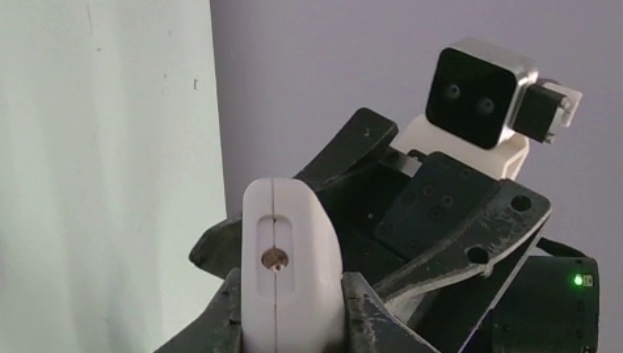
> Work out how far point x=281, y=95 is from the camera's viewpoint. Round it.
84 cm.
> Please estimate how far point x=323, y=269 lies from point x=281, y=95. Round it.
74 cm.
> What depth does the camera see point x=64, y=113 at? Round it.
54 cm.
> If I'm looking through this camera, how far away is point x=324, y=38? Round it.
80 cm.
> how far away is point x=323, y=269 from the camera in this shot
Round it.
11 cm.
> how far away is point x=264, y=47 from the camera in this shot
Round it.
83 cm.
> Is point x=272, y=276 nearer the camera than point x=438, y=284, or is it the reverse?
Point x=272, y=276.
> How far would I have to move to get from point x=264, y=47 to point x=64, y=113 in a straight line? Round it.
36 cm.
